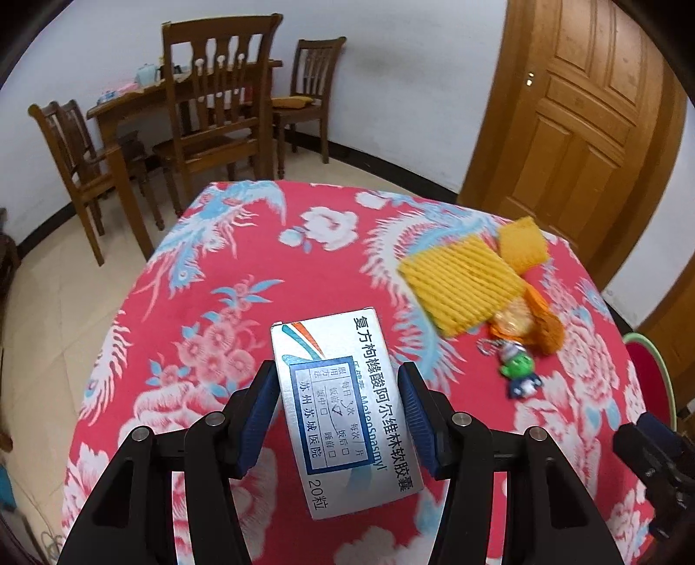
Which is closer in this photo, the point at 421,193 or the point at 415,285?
the point at 415,285

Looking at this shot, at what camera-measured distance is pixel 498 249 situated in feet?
0.924

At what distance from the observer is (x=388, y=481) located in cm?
9.2

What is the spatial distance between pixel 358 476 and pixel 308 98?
6.269 ft

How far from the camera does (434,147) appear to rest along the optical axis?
4.147 feet

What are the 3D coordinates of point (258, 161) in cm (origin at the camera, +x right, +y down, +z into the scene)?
(-35.6, -58.0, 100.8)

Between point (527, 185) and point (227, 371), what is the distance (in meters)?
1.648

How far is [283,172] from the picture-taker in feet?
4.920

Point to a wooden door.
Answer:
(578,117)

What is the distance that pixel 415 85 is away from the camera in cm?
108.6

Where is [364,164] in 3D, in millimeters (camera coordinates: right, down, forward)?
(156, -888, 1638)

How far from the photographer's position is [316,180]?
152.6cm

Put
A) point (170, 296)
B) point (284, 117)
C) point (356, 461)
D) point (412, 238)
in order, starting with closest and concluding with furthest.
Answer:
point (356, 461), point (170, 296), point (412, 238), point (284, 117)

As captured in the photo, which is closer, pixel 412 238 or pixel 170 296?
pixel 170 296

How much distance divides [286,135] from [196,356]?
2.146m

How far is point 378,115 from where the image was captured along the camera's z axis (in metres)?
1.352

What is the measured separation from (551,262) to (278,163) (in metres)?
1.544

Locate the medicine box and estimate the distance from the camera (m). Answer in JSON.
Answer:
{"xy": [342, 409], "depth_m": 0.106}

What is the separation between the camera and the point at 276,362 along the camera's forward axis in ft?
0.367
